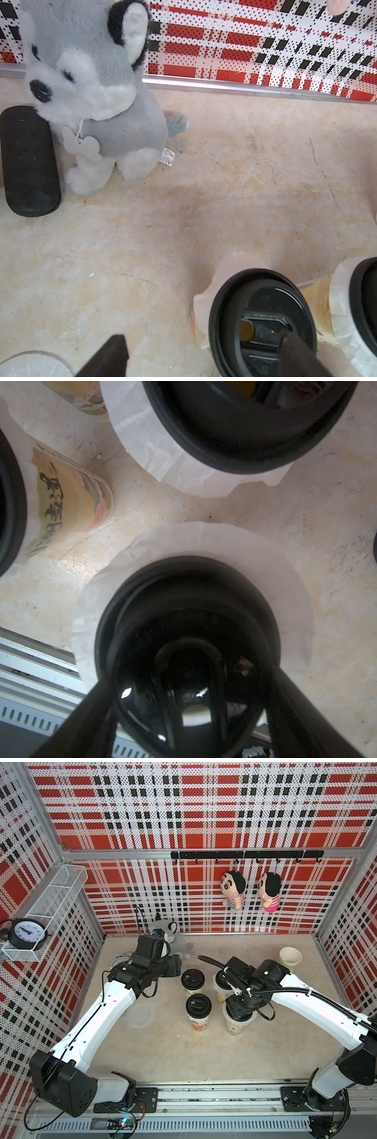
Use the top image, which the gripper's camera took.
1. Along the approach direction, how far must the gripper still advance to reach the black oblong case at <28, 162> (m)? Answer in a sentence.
The forward offset of the black oblong case at <28, 162> from the gripper's fingertips along the gripper's axis is 0.25 m.
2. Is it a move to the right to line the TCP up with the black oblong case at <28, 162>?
No.
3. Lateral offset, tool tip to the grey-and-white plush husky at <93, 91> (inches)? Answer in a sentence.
The left/right displacement of the grey-and-white plush husky at <93, 91> relative to the tool tip is 4 in left.
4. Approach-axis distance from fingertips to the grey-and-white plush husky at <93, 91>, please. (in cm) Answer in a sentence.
Measured along the approach axis, the fingertips are short of the grey-and-white plush husky at <93, 91> by 19 cm.
